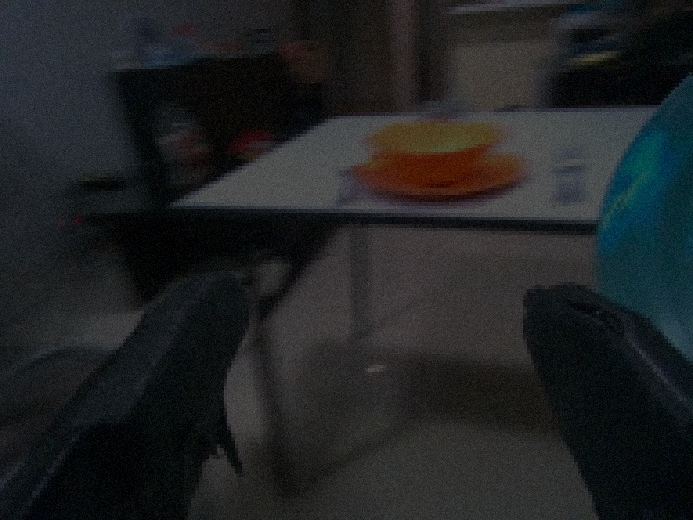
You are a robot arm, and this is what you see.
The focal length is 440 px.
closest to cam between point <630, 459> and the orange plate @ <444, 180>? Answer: The closer one is point <630, 459>.
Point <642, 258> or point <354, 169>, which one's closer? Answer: Point <642, 258>, by the look of it.
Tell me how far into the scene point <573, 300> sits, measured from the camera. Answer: It's about 8.4 centimeters away.
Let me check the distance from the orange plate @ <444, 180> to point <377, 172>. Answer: ~10.5 centimeters
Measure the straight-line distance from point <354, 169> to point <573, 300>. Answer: About 62.9 centimeters, straight-line.
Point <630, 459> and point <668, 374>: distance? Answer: Roughly 1.4 centimeters in a straight line.
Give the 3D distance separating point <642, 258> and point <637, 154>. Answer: Close to 4.8 centimeters.
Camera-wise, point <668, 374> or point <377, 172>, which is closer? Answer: Looks like point <668, 374>.
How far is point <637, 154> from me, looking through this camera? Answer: The depth is 20.1 centimeters.
